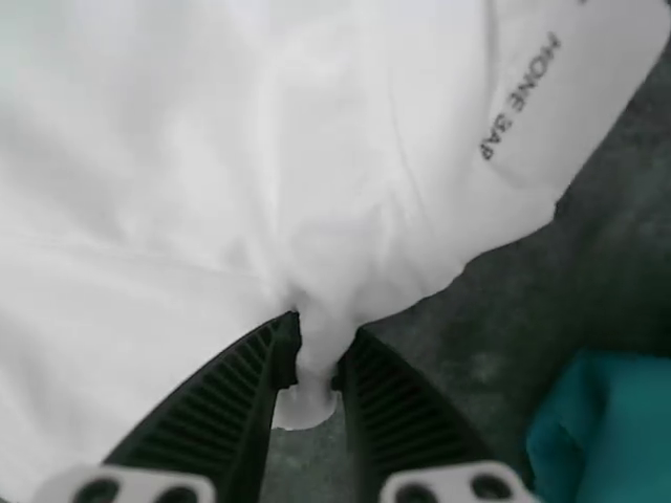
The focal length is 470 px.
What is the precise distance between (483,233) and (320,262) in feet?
0.144

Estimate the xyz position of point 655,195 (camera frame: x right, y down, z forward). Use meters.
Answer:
(0.086, -0.016, 0.132)

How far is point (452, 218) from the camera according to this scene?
0.123 meters

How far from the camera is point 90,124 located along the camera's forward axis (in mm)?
121

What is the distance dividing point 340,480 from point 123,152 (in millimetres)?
119

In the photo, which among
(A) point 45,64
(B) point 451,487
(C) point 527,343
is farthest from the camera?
(C) point 527,343

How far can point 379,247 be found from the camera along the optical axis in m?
0.124

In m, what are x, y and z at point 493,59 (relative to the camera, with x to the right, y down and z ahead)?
(0.035, -0.046, 0.114)

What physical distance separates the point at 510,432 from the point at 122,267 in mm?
128

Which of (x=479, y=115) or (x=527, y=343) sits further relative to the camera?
(x=527, y=343)

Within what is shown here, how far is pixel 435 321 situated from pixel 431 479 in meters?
0.069

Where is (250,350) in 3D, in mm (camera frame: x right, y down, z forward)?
(-22, 23, 110)

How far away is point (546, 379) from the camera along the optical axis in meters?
0.148

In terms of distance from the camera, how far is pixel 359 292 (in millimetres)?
126

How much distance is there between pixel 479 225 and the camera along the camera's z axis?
0.124 m

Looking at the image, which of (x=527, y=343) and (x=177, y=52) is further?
(x=527, y=343)

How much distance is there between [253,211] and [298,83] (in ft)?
0.114

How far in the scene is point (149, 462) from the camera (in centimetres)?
7.9

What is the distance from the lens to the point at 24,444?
134mm

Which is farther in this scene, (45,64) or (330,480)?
(330,480)

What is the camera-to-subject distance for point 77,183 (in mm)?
123

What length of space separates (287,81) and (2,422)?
12.3 centimetres

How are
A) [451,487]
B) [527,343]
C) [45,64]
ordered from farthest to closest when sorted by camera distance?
[527,343], [45,64], [451,487]
